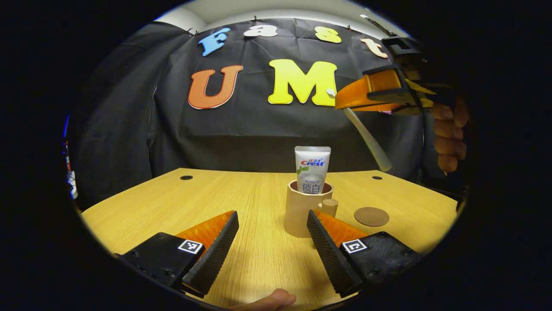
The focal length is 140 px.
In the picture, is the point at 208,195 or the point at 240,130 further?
the point at 240,130

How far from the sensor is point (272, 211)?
0.285 m

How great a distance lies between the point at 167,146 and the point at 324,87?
2.826 feet

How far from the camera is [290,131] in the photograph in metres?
0.562

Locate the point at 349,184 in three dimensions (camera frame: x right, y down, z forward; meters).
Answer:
(0.277, 0.106, 0.448)

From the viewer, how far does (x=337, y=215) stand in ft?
0.839

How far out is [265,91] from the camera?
0.544 m

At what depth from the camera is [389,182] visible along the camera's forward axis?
1.372 ft

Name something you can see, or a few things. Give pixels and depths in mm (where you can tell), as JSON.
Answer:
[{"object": "round brown coaster", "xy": [371, 216], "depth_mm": 226}, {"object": "white toothpaste tube", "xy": [312, 169], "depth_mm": 174}, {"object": "white toothbrush", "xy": [366, 136]}, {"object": "wooden desk", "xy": [216, 195], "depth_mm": 348}, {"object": "beige cup", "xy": [302, 214], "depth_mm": 187}]

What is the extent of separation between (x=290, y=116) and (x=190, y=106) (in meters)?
0.485

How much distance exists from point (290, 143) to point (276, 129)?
8.8cm

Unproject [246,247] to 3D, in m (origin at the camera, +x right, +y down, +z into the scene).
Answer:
(-0.042, 0.155, 0.168)

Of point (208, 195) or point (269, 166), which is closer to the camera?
point (208, 195)

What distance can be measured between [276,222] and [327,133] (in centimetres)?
47.4

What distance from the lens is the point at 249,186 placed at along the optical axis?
0.435 meters

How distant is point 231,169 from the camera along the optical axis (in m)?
0.609

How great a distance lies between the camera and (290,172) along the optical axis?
0.610m

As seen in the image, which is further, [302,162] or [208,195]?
[208,195]
